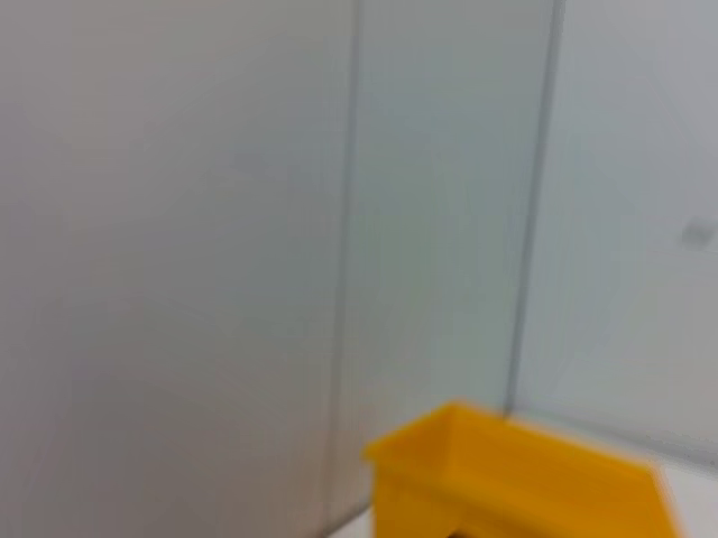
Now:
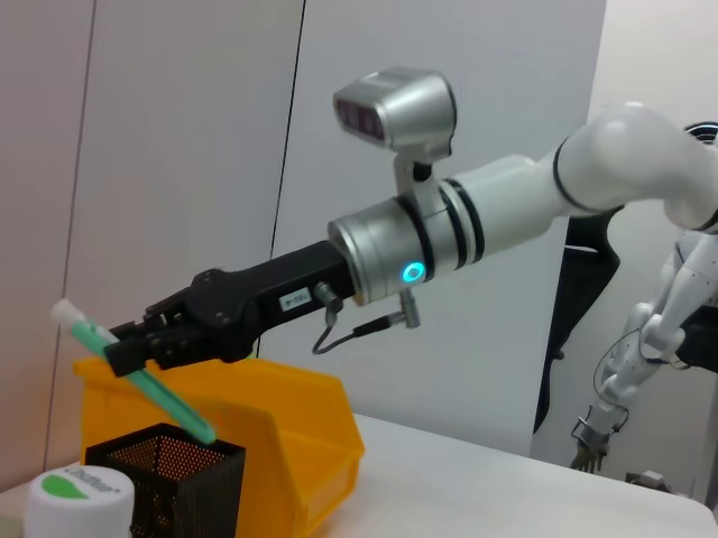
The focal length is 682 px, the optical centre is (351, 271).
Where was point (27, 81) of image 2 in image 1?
[286, 182]
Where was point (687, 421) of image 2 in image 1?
out of view
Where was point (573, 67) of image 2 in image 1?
out of view
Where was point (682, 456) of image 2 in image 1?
out of view
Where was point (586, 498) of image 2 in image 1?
out of view
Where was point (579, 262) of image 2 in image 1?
out of view
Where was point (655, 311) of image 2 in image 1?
out of view
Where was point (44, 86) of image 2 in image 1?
[301, 182]
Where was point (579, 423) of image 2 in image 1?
out of view
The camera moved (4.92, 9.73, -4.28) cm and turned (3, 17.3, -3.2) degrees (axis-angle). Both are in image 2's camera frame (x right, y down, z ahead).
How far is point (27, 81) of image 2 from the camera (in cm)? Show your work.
In image 1: (286, 182)
Lens distortion: small
Without the rotation = (286, 182) rotated by (-3, -17.3, 3.2) degrees = (71, 203)
Disparity in y = 203 - 81 = 122 px
Pixels from centre = 203 - 271 = -68 px
Depth = (focal length × move down - pixels from centre × move ahead) / disparity = (682 × 9.73 - (-68) × (-4.28)) / 122 = (6635.86 - 291.04) / 122 = 6344.82 / 122 = 52.0 cm
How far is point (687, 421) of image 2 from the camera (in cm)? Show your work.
In image 1: out of view, so can't triangulate
Estimated depth ≈ 235.8 cm
